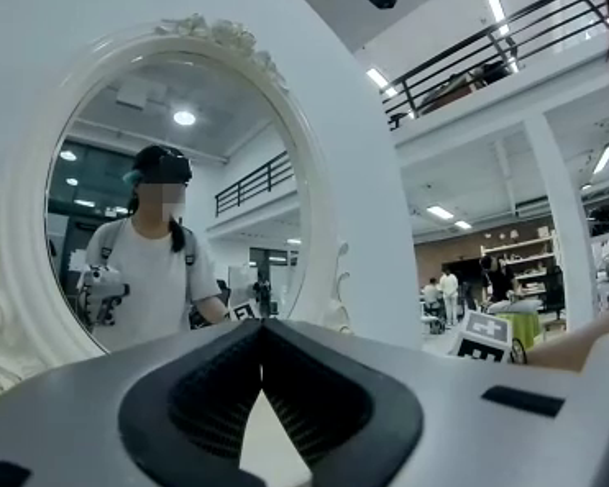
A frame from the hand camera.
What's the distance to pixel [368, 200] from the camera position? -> Approx. 73.5 centimeters
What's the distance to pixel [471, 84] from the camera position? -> Approx. 253.8 centimeters
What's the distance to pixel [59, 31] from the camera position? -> Approx. 16.7 centimeters
